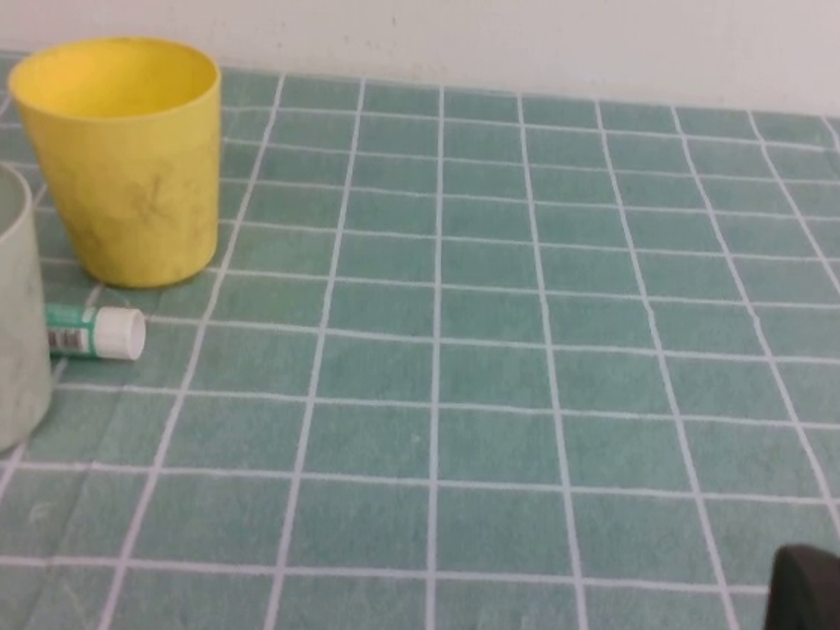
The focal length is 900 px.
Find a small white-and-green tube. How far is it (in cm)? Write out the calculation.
Location: (98, 332)
Edges: (93, 357), (96, 308)
Apparent size = sqrt((96 - 93)^2 + (357 - 308)^2) = 49 px
Physical size: about 1.8 cm
Depth = focal length * physical size / apparent size = 900 * 1.8 / 49 = 33.1 cm
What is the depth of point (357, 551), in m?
0.28
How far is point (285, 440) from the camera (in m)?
0.31
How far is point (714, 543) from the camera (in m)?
0.30
